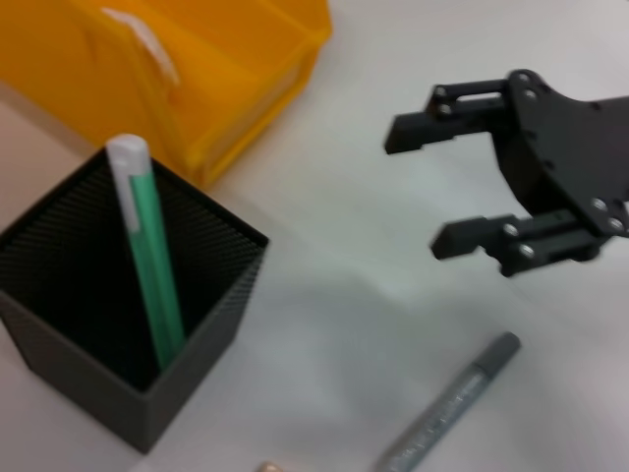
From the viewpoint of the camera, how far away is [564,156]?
0.225 m

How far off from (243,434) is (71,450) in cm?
7.8

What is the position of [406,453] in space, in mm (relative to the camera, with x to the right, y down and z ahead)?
(50, 109, 306)

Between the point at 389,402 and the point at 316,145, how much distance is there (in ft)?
0.566

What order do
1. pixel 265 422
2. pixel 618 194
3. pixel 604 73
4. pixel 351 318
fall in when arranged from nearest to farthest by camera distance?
pixel 618 194
pixel 265 422
pixel 351 318
pixel 604 73

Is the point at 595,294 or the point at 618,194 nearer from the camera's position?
the point at 618,194

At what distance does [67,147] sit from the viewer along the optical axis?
1.154 feet

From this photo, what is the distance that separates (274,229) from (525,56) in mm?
278

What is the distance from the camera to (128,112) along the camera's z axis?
0.963 ft

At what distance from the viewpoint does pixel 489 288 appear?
0.373 metres

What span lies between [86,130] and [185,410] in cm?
16.7

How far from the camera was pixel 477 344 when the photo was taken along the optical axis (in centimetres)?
35.1

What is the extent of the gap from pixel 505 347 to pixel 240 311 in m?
0.169

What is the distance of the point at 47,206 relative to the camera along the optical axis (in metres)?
0.218

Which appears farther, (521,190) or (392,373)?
(392,373)

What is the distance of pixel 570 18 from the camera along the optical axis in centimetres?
53.3

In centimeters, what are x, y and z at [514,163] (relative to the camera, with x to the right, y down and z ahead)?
(8.2, -3.0, 23.9)

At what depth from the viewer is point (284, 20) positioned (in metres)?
0.362

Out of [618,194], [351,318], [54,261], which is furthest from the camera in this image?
[351,318]

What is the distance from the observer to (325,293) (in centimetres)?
34.4

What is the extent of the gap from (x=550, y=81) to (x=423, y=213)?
0.619 feet

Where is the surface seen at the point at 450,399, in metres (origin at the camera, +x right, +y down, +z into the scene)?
(0.077, 0.087, 0.327)

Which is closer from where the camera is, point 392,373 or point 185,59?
point 392,373
